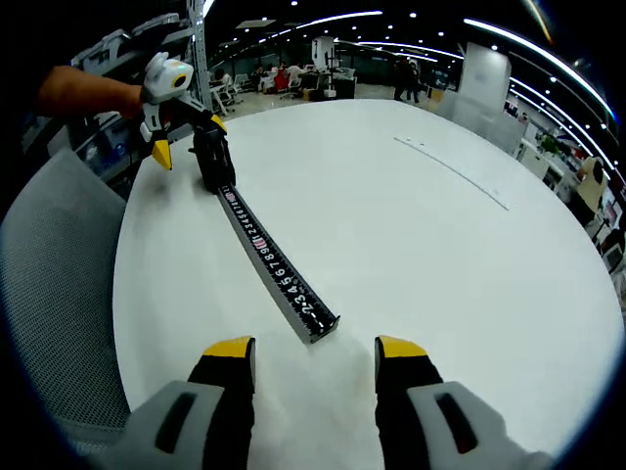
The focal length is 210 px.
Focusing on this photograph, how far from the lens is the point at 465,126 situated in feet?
2.227

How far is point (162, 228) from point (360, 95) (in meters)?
5.447

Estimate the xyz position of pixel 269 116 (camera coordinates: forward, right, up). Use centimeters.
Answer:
(55.0, -14.8, 39.7)

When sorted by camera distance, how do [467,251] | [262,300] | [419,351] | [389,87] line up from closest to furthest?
[419,351]
[262,300]
[467,251]
[389,87]

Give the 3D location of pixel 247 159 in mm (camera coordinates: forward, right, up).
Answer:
(336, -124, 150)

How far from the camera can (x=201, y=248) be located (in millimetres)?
203

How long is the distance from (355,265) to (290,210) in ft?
0.338

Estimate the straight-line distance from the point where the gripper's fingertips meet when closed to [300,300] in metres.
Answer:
0.035

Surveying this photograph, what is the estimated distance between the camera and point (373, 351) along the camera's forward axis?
137mm

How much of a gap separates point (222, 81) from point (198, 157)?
16.370ft

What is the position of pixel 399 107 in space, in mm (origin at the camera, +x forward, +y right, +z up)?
(736, 375, 613)

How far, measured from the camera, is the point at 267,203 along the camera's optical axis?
0.250m

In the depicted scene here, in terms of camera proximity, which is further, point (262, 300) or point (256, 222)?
point (256, 222)

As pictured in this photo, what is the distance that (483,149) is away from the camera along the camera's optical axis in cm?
48.8

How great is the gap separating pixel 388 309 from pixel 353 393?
0.243ft

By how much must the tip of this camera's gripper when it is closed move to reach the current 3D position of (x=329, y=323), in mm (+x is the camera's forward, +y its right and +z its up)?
(11, 5, 6)

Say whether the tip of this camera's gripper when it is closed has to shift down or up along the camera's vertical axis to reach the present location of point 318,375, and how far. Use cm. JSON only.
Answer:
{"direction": "down", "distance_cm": 3.3}

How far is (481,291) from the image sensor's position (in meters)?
0.163

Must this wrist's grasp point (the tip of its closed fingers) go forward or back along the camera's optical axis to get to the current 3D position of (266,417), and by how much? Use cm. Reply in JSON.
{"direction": "back", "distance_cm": 2.3}

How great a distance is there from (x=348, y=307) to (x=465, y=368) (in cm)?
12.1

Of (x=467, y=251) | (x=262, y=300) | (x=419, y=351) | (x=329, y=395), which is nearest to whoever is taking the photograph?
(x=419, y=351)

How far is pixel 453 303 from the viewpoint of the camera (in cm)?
15.8

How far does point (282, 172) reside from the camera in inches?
11.76

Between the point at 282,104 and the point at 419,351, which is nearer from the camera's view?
the point at 419,351

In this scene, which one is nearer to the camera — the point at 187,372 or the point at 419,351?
the point at 419,351

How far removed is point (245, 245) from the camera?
0.200 meters

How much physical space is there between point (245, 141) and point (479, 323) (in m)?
0.508
